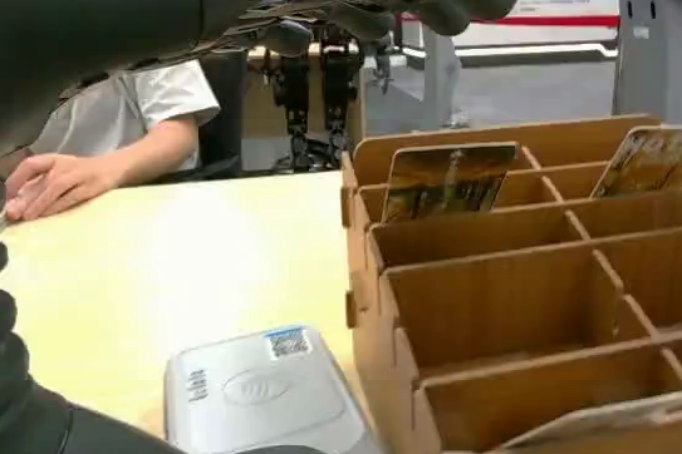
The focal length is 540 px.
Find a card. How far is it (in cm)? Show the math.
Pixel: (445, 181)
Opposite edges: (388, 185), (504, 177)
Span in the image = √((504 − 388)² + (185 − 177)²) = 116 px
True span ≈ 5.1 cm
Depth = focal length × true span / span in the image = 540 × 5.1 / 116 = 23.7 cm
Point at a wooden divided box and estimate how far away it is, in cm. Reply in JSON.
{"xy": [536, 306], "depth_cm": 24.1}
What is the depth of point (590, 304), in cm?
24.1
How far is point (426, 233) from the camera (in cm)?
24.4
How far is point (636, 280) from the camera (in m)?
0.249
